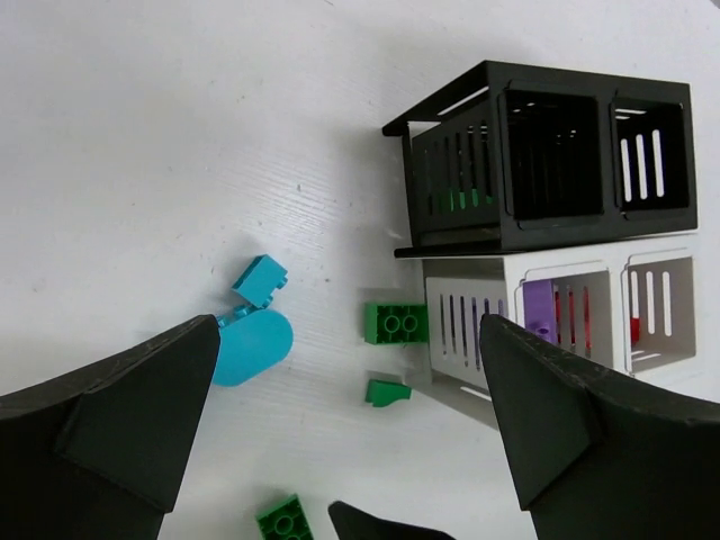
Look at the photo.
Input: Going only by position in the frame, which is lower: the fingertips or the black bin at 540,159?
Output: the fingertips
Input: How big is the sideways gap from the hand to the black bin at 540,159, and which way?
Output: right: 0.14 m
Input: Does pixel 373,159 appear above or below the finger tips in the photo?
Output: above
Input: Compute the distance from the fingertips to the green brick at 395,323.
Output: 0.20 m
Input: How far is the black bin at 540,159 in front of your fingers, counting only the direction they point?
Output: 0.19 m
